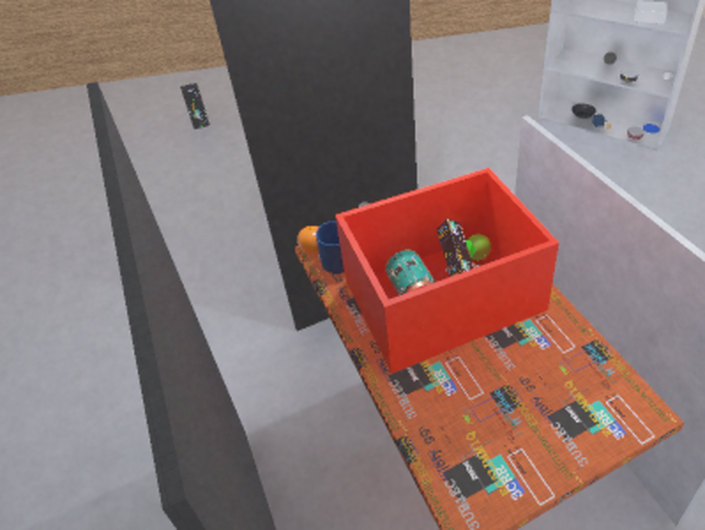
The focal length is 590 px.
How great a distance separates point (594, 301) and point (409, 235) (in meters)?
0.612

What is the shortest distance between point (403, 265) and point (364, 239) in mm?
113

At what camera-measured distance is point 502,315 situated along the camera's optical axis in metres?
1.319

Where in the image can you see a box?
(454, 248)

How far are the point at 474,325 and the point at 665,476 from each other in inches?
33.03

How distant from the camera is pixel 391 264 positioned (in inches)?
56.26

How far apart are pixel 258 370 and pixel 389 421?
3.605ft

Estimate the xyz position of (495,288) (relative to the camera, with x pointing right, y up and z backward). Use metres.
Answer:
(0.305, -0.051, -1.243)

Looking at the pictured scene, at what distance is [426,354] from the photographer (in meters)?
1.309

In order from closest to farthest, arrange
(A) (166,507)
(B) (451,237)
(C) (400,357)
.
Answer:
(A) (166,507) → (C) (400,357) → (B) (451,237)

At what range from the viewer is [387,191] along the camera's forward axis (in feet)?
6.782

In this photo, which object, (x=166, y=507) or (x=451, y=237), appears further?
(x=451, y=237)

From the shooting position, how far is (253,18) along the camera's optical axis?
1503mm

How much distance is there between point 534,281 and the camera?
1.278 m

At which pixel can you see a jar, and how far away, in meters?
(407, 272), 1.386 meters

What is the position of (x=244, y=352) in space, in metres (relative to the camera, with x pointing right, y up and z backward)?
(-0.390, -0.318, -2.314)

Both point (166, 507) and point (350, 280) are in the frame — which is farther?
point (350, 280)

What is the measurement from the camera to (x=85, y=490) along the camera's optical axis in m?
2.021

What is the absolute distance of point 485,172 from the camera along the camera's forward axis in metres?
1.412
